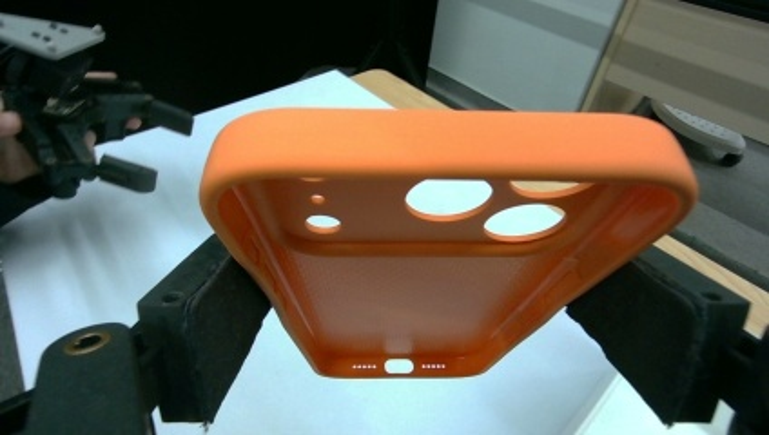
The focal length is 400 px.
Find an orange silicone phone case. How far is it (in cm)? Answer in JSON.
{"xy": [383, 258], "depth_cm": 8.0}
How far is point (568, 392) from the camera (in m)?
0.31
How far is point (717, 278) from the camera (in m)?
0.41
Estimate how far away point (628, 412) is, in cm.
29.8
